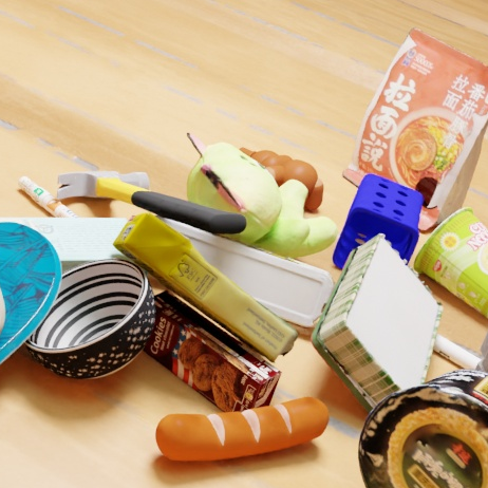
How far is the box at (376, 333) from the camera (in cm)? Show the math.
Endpoints: (338, 278), (424, 380)
Actual size ≈ 13.3 cm
Size in the image = √((424 − 338)² + (380 − 278)²) = 133 px
Focal length ≈ 970 px
Depth = focal length × actual size / size in the image = 970 × 13.3 / 133 = 97.0 cm
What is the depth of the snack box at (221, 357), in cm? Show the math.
Endpoints: (155, 320), (270, 404)
Actual size ≈ 13.0 cm
Size in the image = √((270 − 155)² + (404 − 320)²) = 142 px
Depth = focal length × actual size / size in the image = 970 × 13.0 / 142 = 88.8 cm
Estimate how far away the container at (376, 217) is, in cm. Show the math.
Endpoints: (376, 174), (340, 269)
Actual size ≈ 12.1 cm
Size in the image = √((376 − 340)² + (269 − 174)²) = 102 px
Depth = focal length × actual size / size in the image = 970 × 12.1 / 102 = 115.1 cm
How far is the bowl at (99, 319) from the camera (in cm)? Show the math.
Endpoints: (27, 338), (149, 338)
Actual size ≈ 10.7 cm
Size in the image = 149 − 27 = 122 px
Depth = focal length × actual size / size in the image = 970 × 10.7 / 122 = 85.1 cm
